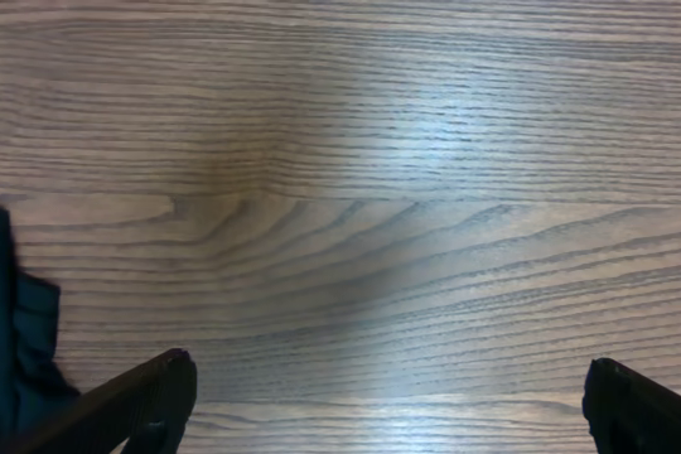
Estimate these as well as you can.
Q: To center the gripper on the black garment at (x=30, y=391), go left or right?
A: Left!
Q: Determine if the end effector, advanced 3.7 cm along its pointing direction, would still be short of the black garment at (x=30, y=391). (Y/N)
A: Y.
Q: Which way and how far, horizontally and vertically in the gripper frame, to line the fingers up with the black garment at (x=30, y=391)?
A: 19.3 cm to the left / 10.2 cm down.
